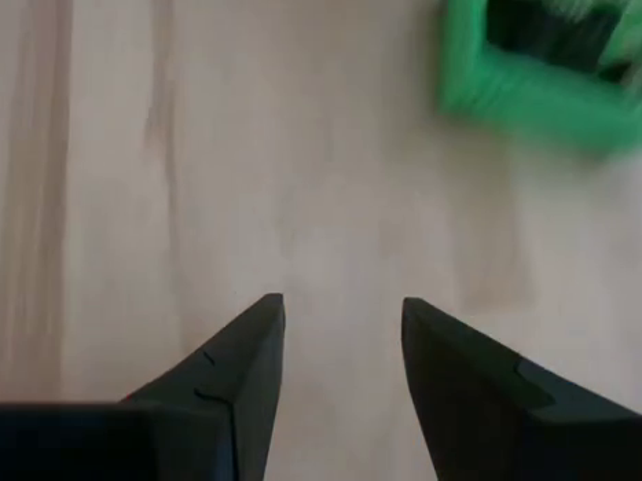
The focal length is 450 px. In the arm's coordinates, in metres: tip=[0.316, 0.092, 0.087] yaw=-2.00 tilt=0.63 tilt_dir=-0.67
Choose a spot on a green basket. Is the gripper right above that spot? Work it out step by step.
Green basket: pixel (512, 91)
Where the gripper would land: (292, 330)
Offset right in the image: about 0.107 m
Offset up in the image: about 0.118 m
Image right, in the arm's axes = (cos(yaw), sin(yaw)) = (cos(-2.00), sin(-2.00)) = (-0.416, -0.909)
Image up, in the arm's axes = (-sin(yaw), cos(yaw)) = (0.909, -0.416)
Move = offset right * image right + offset up * image up = 0.107 * (-0.416, -0.909) + 0.118 * (0.909, -0.416) = (0.063, -0.146) m
Target = tip + move = (0.316, 0.092) + (0.063, -0.146) = (0.379, -0.054) m
Length of the move = sqrt(0.063^2 + (-0.146)^2) = 0.159 m
Lined up (within 0.02 m)? 0.159 >= 0.02, so no
